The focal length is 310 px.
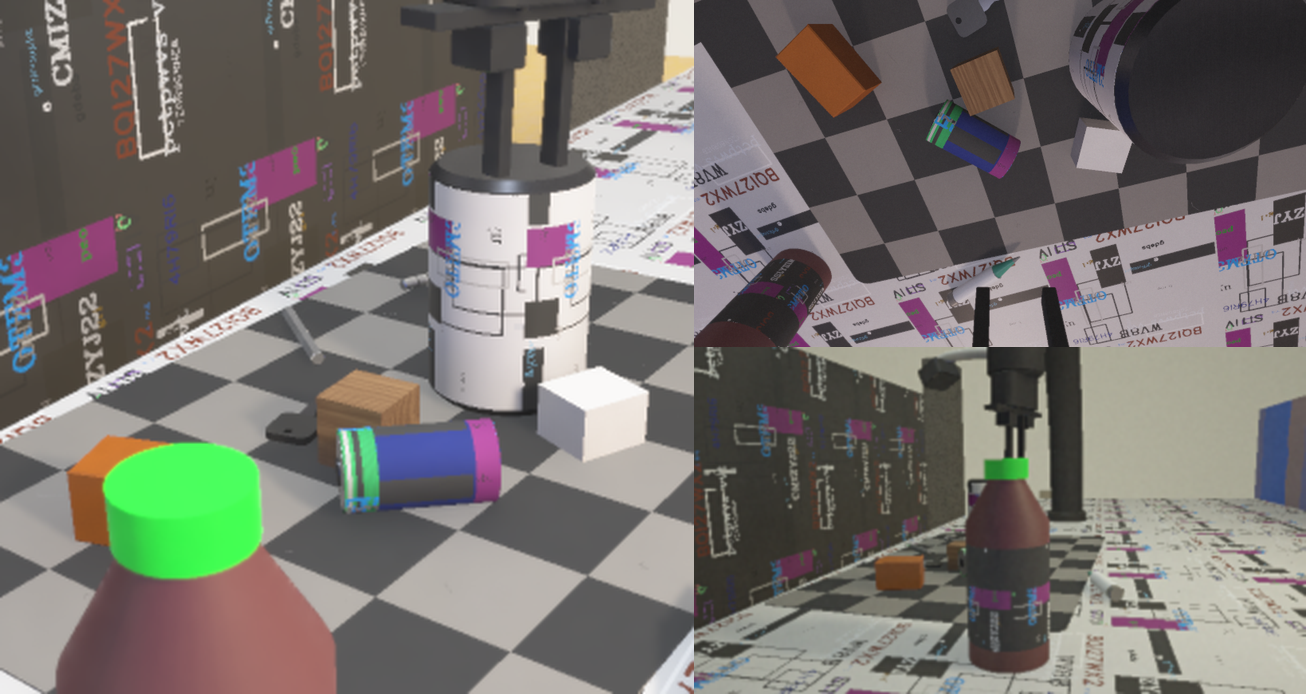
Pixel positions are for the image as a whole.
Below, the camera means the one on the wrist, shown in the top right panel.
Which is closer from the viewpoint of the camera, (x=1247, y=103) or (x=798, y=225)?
(x=1247, y=103)

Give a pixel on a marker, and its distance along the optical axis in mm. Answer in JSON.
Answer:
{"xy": [979, 280], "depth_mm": 294}

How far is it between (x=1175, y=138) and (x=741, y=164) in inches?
12.60

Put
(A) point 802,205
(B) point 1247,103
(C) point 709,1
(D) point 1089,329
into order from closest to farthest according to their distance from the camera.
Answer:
(B) point 1247,103 < (C) point 709,1 < (A) point 802,205 < (D) point 1089,329

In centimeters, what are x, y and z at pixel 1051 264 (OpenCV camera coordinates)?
(5.0, 8.9, 30.2)

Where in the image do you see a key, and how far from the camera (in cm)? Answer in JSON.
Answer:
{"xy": [974, 9], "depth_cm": 20.4}

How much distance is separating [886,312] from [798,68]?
10.16 inches

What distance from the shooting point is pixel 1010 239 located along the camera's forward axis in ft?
0.947

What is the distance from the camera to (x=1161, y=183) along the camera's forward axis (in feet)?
0.854

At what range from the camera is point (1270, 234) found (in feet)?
0.926

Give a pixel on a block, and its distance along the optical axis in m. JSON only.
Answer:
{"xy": [1099, 146], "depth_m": 0.222}

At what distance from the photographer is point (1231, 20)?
11.0cm

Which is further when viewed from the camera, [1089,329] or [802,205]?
[1089,329]

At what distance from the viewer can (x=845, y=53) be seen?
0.205m

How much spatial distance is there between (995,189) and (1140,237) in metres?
0.142

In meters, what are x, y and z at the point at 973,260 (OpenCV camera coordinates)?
(-0.025, 0.084, 0.300)

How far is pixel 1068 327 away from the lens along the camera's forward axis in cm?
34.0

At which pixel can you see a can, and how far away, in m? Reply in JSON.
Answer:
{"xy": [1195, 65], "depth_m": 0.116}

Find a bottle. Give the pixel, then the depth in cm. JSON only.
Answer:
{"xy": [762, 314], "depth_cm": 23.7}

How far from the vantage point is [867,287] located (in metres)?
0.320

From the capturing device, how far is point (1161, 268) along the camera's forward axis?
0.991 ft

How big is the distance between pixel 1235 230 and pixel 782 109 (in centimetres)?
39.5

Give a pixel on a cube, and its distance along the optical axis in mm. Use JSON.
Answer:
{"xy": [983, 82], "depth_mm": 197}
